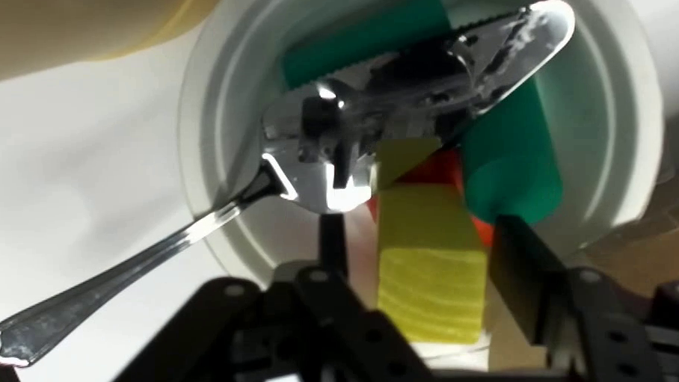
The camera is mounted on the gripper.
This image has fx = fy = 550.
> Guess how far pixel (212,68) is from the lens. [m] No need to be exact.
0.18
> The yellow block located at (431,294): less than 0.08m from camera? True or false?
false
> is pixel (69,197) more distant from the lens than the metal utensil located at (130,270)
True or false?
true
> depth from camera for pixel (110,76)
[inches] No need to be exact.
9
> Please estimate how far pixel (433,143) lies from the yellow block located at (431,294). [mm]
56
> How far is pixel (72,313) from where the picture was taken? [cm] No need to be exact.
18
